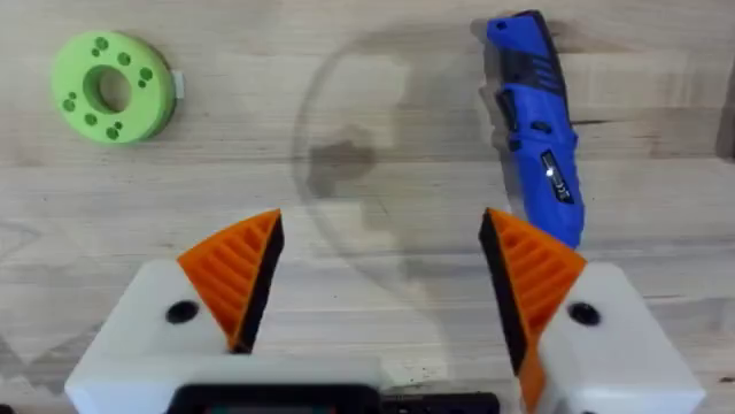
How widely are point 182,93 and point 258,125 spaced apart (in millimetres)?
68

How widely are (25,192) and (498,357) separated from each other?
1.544ft

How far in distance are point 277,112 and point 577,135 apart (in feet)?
0.822

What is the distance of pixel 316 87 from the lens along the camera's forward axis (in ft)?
1.173

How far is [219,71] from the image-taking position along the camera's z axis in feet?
1.155

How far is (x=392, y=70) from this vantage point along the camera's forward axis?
0.355 metres

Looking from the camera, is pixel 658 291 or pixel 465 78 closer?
pixel 465 78

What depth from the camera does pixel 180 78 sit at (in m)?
0.352

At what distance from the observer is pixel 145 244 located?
0.388 meters

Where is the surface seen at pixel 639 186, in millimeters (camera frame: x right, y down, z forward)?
(245, -13, 386)

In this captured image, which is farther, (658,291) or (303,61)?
(658,291)

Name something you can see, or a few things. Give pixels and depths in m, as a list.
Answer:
- screwdriver (534,128): 0.332 m

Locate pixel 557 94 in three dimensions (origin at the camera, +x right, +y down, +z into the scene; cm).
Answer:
(14.4, -8.3, 32.8)

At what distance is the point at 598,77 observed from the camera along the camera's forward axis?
36.1 centimetres

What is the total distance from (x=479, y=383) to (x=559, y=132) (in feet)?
0.876

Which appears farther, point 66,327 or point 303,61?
point 66,327

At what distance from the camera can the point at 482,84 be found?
0.360 metres

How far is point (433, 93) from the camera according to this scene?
0.361 meters
